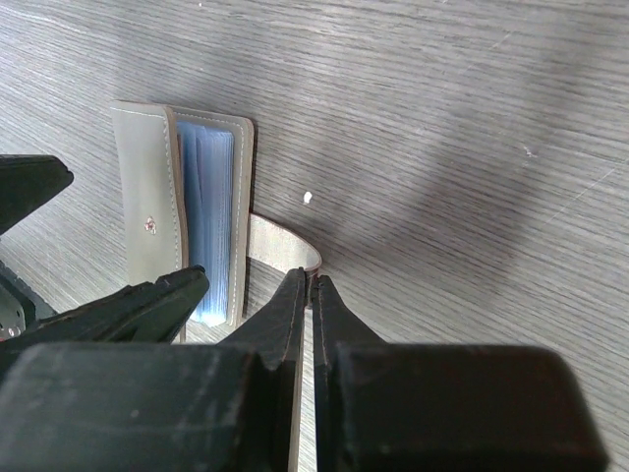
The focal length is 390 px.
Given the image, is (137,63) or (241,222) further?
(137,63)

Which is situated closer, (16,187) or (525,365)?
(525,365)

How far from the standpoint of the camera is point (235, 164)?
0.165 meters

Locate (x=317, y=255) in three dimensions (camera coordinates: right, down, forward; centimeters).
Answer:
(0.1, 0.8, 16.1)

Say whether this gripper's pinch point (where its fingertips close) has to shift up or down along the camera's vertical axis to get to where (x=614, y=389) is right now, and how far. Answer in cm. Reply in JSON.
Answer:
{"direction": "down", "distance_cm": 2.9}

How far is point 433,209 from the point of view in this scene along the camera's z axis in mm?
132

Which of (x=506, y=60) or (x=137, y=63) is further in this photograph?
(x=137, y=63)

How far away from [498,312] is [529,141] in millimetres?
56

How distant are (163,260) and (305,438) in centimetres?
11.3

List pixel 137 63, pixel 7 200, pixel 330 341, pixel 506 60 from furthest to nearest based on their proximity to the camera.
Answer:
1. pixel 137 63
2. pixel 7 200
3. pixel 506 60
4. pixel 330 341

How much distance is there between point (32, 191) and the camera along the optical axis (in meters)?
0.172

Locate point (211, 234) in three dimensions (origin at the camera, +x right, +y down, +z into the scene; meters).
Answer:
(-0.047, 0.000, 0.173)

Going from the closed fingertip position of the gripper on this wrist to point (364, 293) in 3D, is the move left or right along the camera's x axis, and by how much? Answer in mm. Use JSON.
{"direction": "right", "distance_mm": 22}

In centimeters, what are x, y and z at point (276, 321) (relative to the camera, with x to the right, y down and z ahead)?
(-1.0, 2.1, 9.5)

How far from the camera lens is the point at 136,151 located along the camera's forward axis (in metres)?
0.170

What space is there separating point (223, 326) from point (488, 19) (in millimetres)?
177

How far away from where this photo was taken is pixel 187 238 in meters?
0.167

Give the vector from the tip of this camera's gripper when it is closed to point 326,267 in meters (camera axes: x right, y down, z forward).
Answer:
(0.007, -0.004, 0.013)

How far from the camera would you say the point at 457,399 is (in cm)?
3.1

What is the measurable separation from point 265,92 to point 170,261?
0.085 metres

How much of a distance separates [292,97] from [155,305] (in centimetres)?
9.2

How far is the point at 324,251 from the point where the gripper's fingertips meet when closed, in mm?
17

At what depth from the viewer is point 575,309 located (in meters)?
0.116

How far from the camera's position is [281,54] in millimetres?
149

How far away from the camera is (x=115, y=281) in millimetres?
258

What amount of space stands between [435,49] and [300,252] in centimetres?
9.1

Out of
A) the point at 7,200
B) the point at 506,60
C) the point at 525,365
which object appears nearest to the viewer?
the point at 525,365
